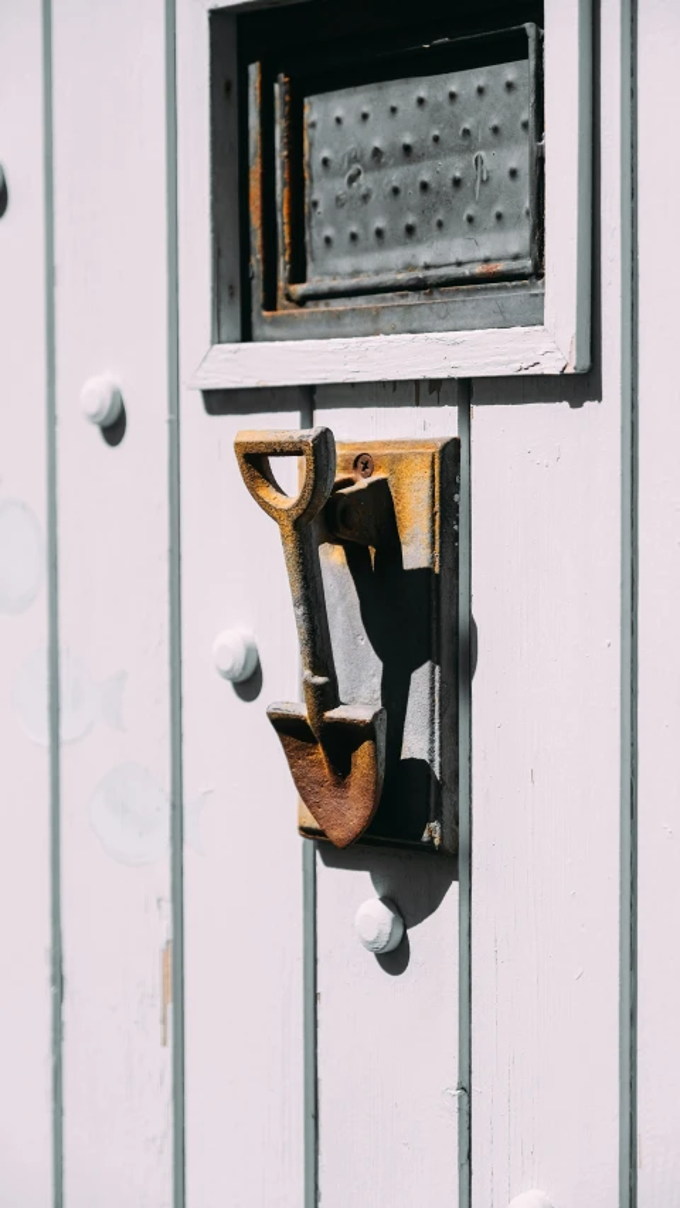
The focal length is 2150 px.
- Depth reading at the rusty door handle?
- About 854 millimeters
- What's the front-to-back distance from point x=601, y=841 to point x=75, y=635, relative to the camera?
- About 162 millimeters
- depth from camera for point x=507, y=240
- About 858 millimeters
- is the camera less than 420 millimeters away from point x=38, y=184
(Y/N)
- N
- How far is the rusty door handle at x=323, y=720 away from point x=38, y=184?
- About 302 millimeters
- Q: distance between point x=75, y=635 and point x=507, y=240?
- About 282 millimeters
